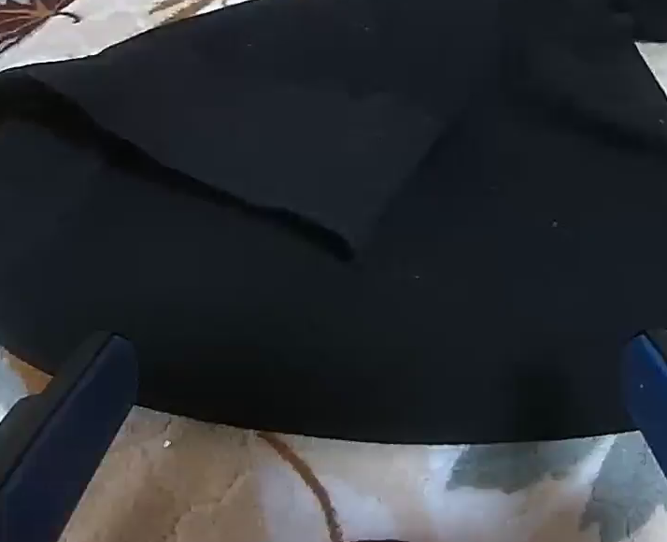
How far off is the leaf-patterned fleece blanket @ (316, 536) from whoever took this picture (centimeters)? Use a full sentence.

The distance between the lens and the leaf-patterned fleece blanket @ (316, 536) is 13.8 centimetres.

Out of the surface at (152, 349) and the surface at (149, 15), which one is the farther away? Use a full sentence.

Of the surface at (152, 349) and the surface at (149, 15), the more remote from the camera is the surface at (149, 15).

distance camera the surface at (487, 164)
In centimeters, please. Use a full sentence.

The surface at (487, 164) appears at a camera distance of 18.6 centimetres.

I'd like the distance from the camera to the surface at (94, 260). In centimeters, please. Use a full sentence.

From where the picture was taken, the surface at (94, 260) is about 17.4 centimetres away.

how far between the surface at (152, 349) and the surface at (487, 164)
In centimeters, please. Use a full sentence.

Between the surface at (152, 349) and the surface at (487, 164), the distance is 12.2 centimetres.

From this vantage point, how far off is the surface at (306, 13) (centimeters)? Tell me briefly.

The depth at the surface at (306, 13) is 20.6 centimetres.

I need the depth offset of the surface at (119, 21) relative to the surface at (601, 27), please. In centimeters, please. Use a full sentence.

Along the optical axis, the surface at (119, 21) lies beyond the surface at (601, 27) by 5.3 centimetres.

